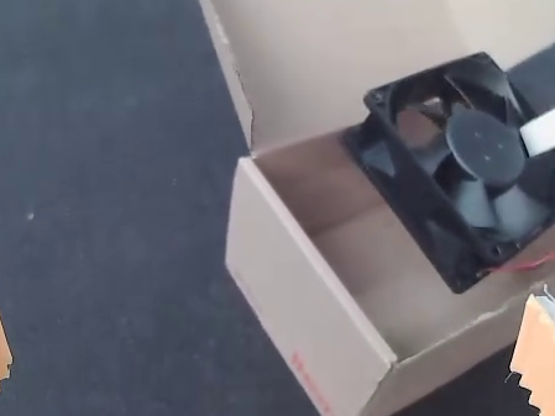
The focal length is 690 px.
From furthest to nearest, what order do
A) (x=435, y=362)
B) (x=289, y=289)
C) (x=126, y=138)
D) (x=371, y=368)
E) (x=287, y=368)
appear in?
(x=126, y=138) → (x=287, y=368) → (x=289, y=289) → (x=435, y=362) → (x=371, y=368)

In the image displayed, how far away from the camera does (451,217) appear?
297 mm

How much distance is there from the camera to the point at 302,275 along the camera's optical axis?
30.4 cm

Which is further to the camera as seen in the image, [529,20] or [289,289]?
[529,20]

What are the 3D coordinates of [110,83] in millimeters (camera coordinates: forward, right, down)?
(483, -122, -92)

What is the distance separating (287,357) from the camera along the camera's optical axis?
352 mm

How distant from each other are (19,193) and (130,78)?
5.27 inches

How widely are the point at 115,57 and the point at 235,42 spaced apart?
7.95 inches

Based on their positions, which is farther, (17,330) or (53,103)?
(53,103)

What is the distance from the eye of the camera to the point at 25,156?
42.4 cm

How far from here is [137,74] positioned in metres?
0.49

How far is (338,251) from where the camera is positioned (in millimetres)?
412

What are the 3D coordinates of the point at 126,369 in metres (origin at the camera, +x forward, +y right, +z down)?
(0.340, -0.078, 0.084)

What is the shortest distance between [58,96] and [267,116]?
0.668 ft

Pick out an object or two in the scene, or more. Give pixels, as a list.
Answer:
- cooling fan (471, 168)

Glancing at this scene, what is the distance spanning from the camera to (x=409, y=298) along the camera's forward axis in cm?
39.8

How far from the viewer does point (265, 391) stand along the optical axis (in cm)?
34.5

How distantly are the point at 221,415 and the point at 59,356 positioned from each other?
9.1 cm
